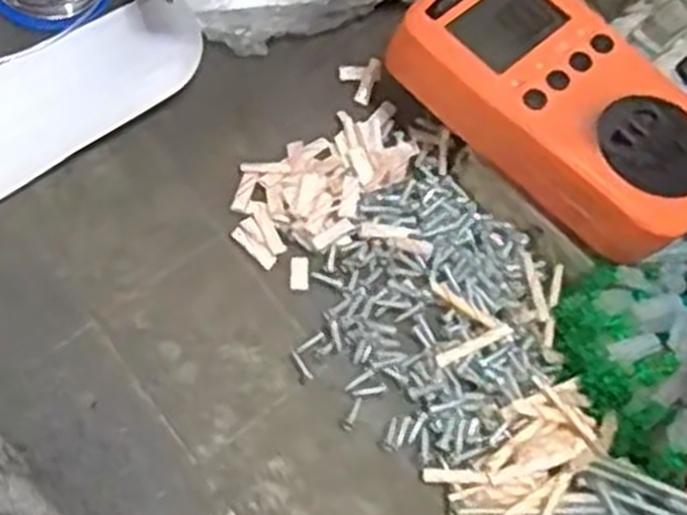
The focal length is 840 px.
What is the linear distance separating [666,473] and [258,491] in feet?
0.485

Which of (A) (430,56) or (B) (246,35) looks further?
(B) (246,35)

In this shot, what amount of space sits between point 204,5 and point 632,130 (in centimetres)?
17.9

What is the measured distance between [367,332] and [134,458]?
105mm

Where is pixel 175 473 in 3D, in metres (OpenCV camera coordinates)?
(-0.064, 0.081, 0.320)

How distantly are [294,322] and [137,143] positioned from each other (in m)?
0.102

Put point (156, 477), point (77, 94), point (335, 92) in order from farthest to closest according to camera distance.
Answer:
point (335, 92)
point (77, 94)
point (156, 477)

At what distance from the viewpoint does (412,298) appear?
0.366 metres

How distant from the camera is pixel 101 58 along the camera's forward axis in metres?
0.363

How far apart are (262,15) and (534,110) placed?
0.125m

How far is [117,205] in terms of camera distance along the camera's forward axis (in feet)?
1.142

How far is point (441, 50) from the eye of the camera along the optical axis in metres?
0.342

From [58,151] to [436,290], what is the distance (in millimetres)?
167

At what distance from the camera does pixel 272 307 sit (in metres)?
0.351

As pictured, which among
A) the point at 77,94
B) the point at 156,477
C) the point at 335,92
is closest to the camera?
the point at 156,477

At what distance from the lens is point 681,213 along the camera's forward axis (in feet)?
1.114

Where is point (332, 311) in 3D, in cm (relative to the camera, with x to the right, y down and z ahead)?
(-0.6, 2.1, 35.5)

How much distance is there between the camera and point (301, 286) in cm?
35.6

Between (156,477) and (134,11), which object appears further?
(134,11)

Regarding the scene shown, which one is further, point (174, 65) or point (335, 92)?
point (335, 92)

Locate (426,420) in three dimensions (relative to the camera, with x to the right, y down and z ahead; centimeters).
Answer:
(2.9, 6.2, 35.0)

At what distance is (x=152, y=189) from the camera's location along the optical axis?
355 millimetres

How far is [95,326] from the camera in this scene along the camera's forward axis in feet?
1.078
